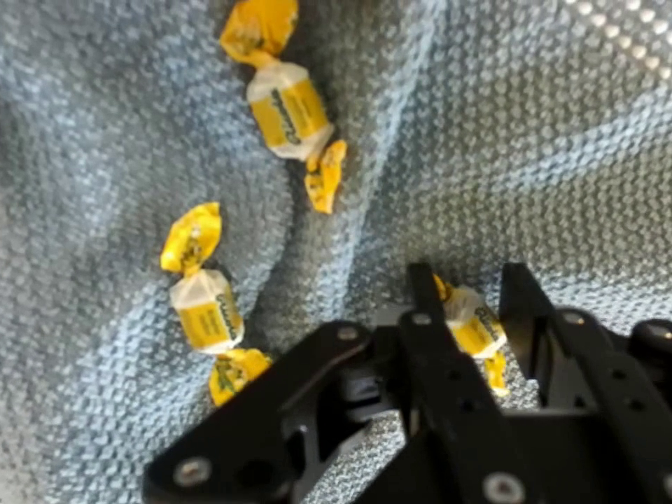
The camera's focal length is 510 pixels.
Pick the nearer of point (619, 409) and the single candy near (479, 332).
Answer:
Point (619, 409)
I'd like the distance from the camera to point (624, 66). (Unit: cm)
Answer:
14.5 centimeters
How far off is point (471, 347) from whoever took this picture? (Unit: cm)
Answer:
16.2 centimeters
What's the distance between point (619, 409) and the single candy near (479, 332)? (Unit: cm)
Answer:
7.8 centimeters
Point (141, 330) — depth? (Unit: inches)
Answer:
5.8 inches
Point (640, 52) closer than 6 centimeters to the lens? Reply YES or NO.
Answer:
NO
